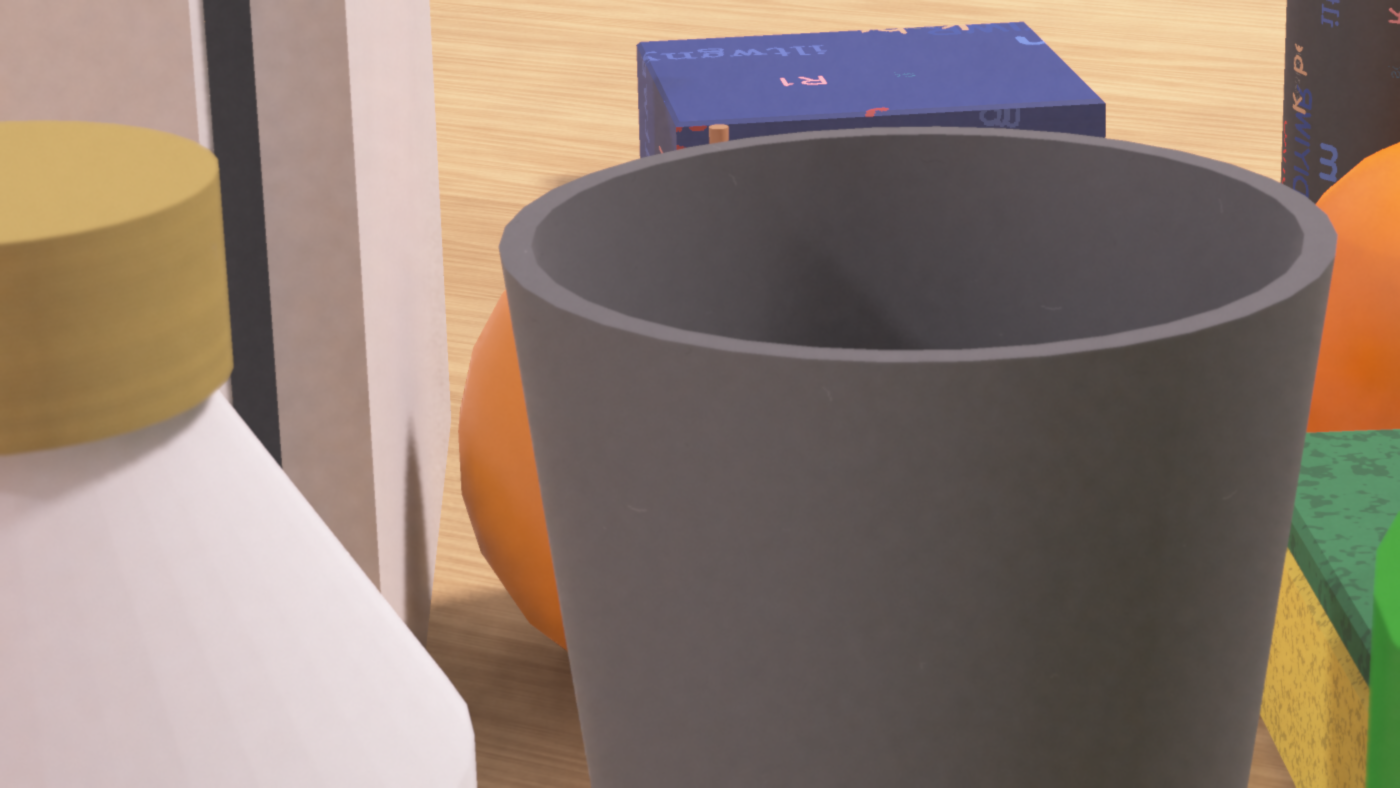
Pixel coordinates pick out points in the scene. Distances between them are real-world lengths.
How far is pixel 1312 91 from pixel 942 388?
0.853 ft

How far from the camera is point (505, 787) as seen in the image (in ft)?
1.386

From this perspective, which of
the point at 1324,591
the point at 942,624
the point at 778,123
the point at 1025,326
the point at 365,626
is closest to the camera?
the point at 365,626

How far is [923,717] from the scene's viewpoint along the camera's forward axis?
288 millimetres

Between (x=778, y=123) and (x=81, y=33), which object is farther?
(x=778, y=123)

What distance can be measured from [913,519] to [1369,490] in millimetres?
151

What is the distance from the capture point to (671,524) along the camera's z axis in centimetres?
28.9

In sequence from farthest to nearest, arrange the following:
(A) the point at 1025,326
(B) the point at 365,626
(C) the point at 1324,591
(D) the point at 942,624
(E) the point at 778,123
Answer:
1. (E) the point at 778,123
2. (C) the point at 1324,591
3. (A) the point at 1025,326
4. (D) the point at 942,624
5. (B) the point at 365,626

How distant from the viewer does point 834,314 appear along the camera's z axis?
346 millimetres

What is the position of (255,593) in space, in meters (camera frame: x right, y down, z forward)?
(-0.027, 0.012, 0.207)

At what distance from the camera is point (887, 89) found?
0.644m

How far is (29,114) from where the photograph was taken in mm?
353

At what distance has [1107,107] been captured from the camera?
74.4 centimetres

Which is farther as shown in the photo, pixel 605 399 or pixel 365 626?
pixel 605 399

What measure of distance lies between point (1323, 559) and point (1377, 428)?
0.224ft

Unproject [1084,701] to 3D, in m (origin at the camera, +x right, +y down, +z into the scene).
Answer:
(0.033, 0.027, 0.290)

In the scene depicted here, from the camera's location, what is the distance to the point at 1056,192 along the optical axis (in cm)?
34.0

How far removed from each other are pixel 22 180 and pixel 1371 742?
9.2cm

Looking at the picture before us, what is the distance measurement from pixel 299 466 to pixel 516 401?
5.0 centimetres

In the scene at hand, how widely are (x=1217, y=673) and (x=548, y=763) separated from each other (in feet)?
0.482

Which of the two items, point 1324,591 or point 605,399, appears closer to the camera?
point 605,399

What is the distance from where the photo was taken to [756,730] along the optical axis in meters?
0.293

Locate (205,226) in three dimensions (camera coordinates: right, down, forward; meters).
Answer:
(-0.030, -0.010, 0.206)
